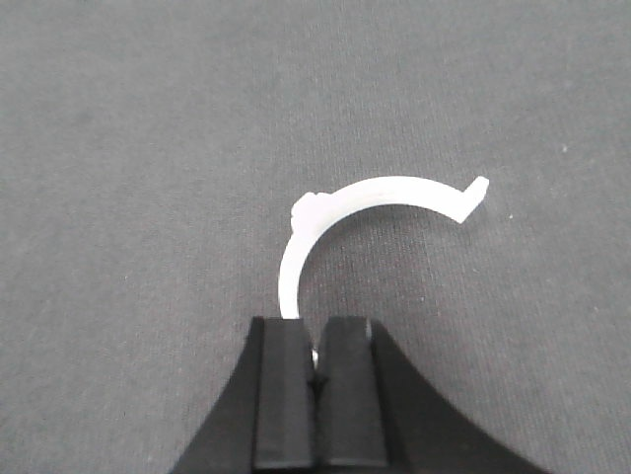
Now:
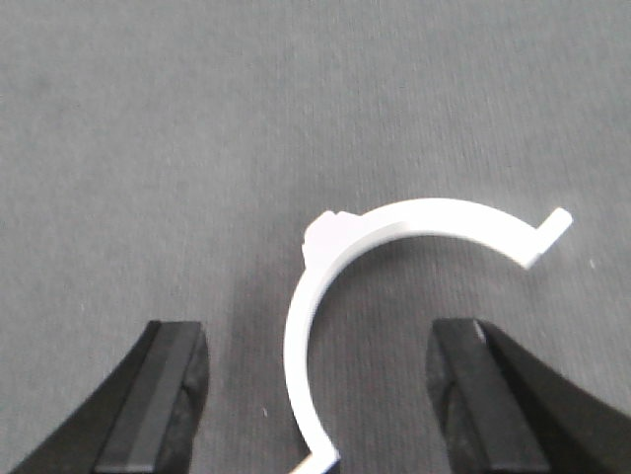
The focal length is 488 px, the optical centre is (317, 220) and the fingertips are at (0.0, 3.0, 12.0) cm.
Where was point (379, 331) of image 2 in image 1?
[351, 277]
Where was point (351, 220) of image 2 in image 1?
[326, 198]
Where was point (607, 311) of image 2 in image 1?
[522, 249]
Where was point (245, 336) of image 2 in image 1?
[251, 289]
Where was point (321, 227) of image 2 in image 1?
[304, 204]
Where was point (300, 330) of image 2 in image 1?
[290, 280]
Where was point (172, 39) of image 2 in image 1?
[185, 76]
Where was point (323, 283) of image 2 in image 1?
[307, 246]
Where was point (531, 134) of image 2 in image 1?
[464, 127]
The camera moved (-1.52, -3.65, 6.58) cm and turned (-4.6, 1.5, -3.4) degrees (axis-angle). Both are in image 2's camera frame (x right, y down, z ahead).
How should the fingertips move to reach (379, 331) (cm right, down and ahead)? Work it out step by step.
Match in image 1: (351, 277)
Lens distortion: small
Corrected for the turn = (351, 277) rotated by (4.6, -1.5, 3.4) degrees = (336, 239)
Disparity in y = 239 - 331 = -92 px
Pixels from centre = 239 - 220 = 19 px
Depth = (focal length * move down - pixels from centre * move ahead) / disparity = (488 * (-3.65) - 19 * 6.58) / (-92) = (-1781.2 - 125.02) / (-92) = -1906.22 / (-92) = 20.7 cm
Right of the camera = (x - centre x) * depth / focal length = (379 - 317) * 20.7 / 488 = 2.6 cm
Down from the camera = (y - centre y) * depth / focal length = (331 - 220) * 20.7 / 488 = 4.7 cm
Offset = (right, down, depth) - fingertips = (2.6, 4.7, 20.7) - (0.0, 3.0, 12.0) = (2.6, 1.7, 8.7) cm
Would closing now pinch that exact spot? no
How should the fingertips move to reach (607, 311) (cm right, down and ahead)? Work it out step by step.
Match in image 1: (522, 249)
Lens distortion: small
Corrected for the turn = (522, 249) rotated by (4.6, -1.5, 3.4) degrees = (506, 221)
Disparity in x = 506 - 607 = -101 px
Pixels from centre = 506 - 317 = 189 px
Depth = (focal length * move right - pixels from centre * move ahead) / disparity = (488 * (-1.52) - 189 * 6.58) / (-101) = (-741.76 - 1243.62) / (-101) = -1985.38 / (-101) = 19.7 cm
Right of the camera ≈ 11.6 cm
Down from the camera ≈ 3.6 cm
Offset = (right, down, depth) - fingertips = (11.6, 3.6, 19.7) - (0.0, 3.0, 12.0) = (11.6, 0.6, 7.7) cm
Would closing now pinch that exact spot? no
